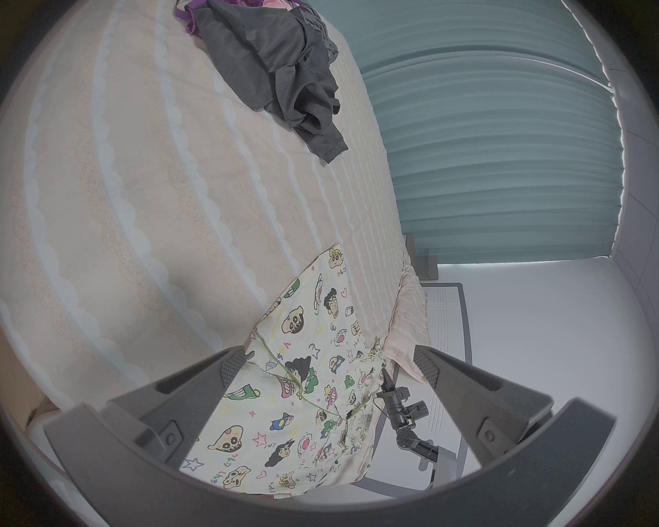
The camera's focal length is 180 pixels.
Taking depth into account, pixel (262, 151) and pixel (360, 115) are 27.3 inches apart.
A string stretched from pixel (340, 142) to pixel (474, 305) would measure 56.4 inches.
Pixel (192, 255) and pixel (209, 138) sit about 5.2 inches from each other.
In camera coordinates, pixel (474, 305) has a depth of 43.1 inches.
